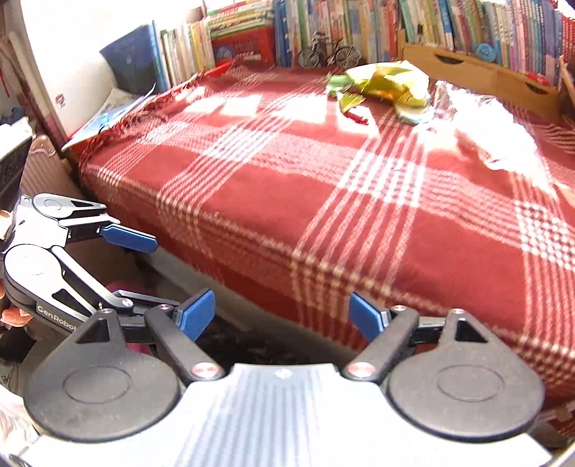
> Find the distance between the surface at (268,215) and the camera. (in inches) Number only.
10
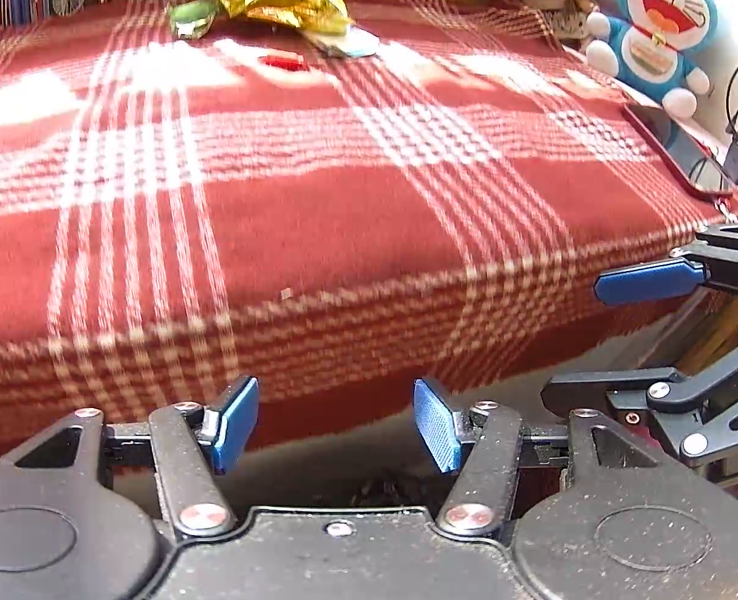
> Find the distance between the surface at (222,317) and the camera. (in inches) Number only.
8
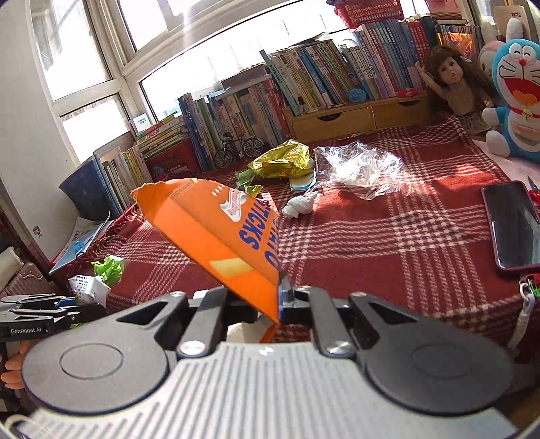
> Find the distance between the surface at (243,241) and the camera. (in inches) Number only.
4
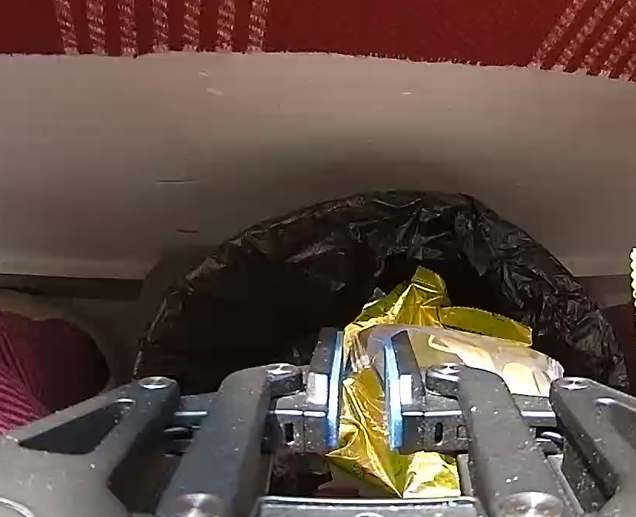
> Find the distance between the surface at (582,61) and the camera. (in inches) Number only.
9
